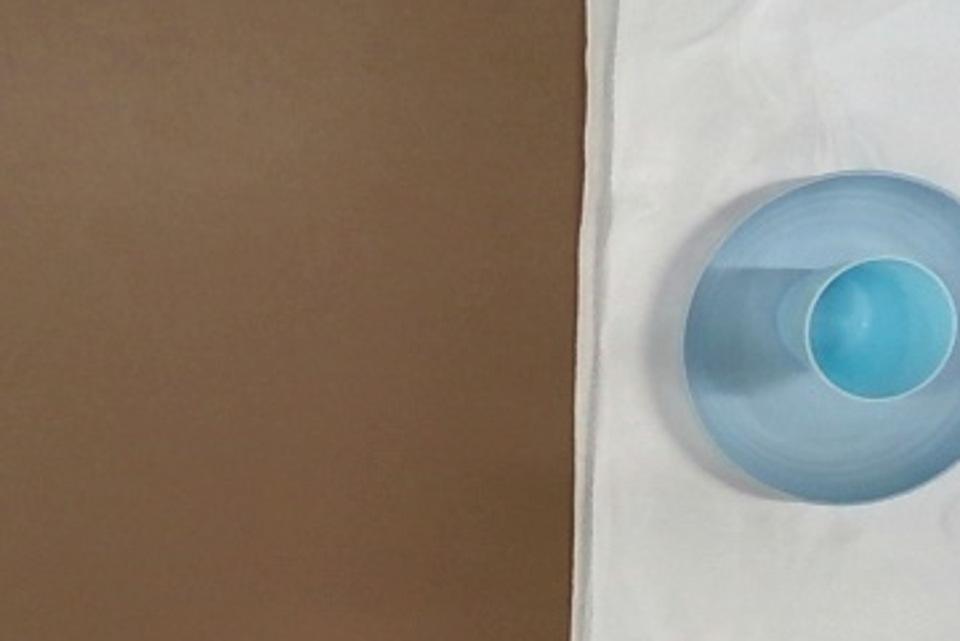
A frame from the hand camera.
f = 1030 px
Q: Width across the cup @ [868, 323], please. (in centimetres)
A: 9.8 cm
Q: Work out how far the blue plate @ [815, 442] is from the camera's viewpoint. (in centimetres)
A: 62.6 cm
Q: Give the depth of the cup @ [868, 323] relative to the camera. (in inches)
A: 23.4 in
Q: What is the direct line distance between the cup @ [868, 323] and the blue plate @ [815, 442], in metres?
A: 0.080 m
